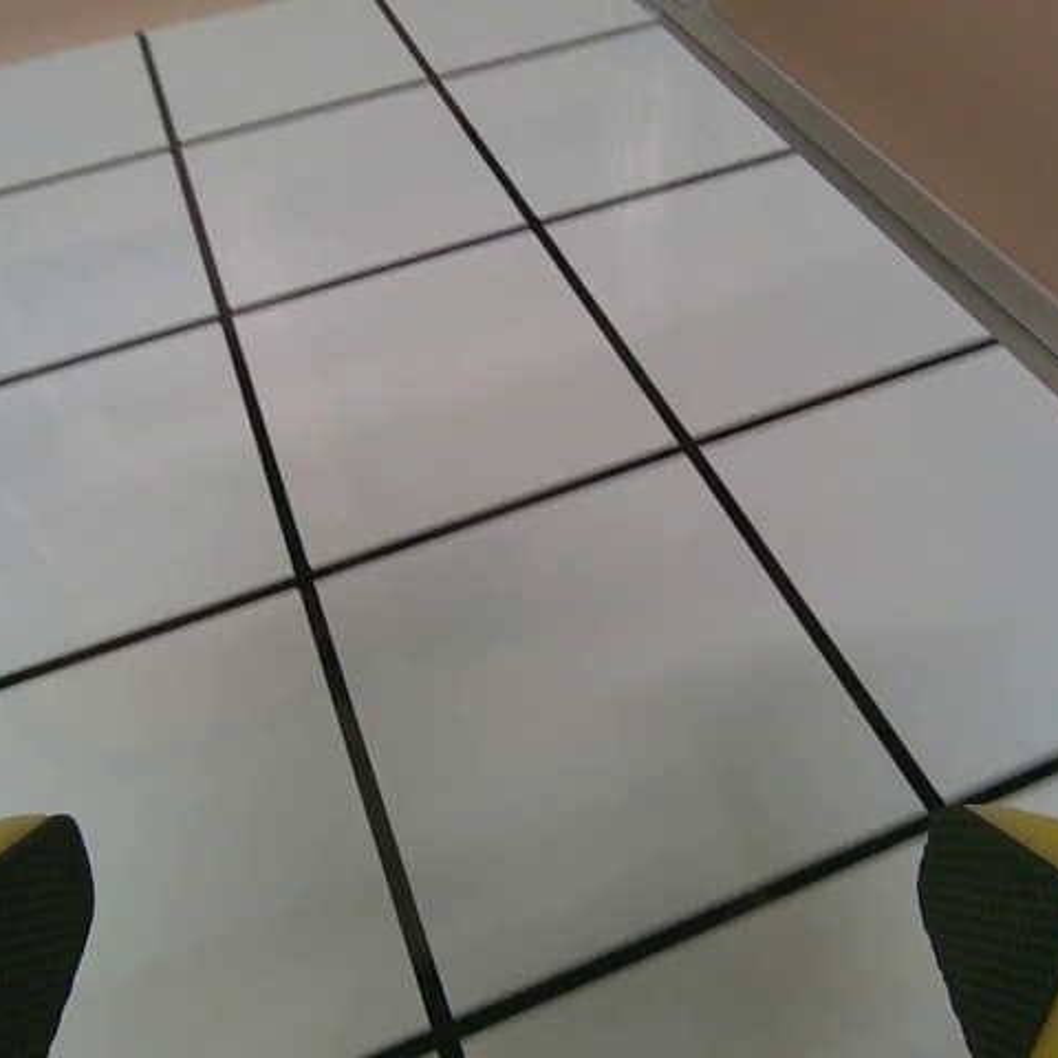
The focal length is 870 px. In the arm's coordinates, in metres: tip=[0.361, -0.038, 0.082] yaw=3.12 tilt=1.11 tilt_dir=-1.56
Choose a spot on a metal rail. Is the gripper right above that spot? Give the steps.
Metal rail: at (929, 243)
Spot straight below the gripper: (533, 989)
Offset right in the image ≈ 0.128 m
Offset up in the image ≈ 0.199 m
Image right, in the arm's axes = (cos(yaw), sin(yaw)) = (cos(3.12), sin(3.12)) = (-1.000, 0.022)
Image up, in the arm's axes = (-sin(yaw), cos(yaw)) = (-0.022, -1.000)
Move = offset right · image right + offset up · image up = 0.128 · (-1.000, 0.022) + 0.199 · (-0.022, -1.000) = (-0.132, -0.196) m
Target = tip + move = (0.361, -0.038) + (-0.132, -0.196) = (0.229, -0.234) m
Length of the move = √((-0.132)² + (-0.196)²) = 0.236 m
Lined up (within 0.02 m)? 0.236 ≥ 0.02, so no
